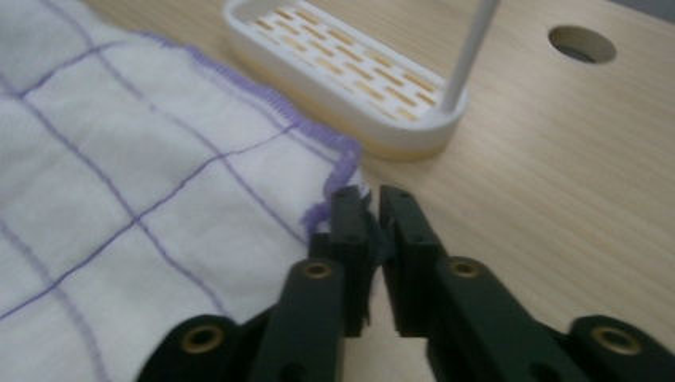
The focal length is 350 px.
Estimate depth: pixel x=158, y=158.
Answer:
About 160 millimeters.
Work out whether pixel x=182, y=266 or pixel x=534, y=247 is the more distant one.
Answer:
That's pixel x=534, y=247.
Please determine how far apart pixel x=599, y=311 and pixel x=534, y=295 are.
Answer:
Roughly 28 millimeters.
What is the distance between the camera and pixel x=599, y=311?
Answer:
Pixel x=599, y=311 sits about 148 millimeters away.
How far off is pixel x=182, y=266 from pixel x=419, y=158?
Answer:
125 millimeters
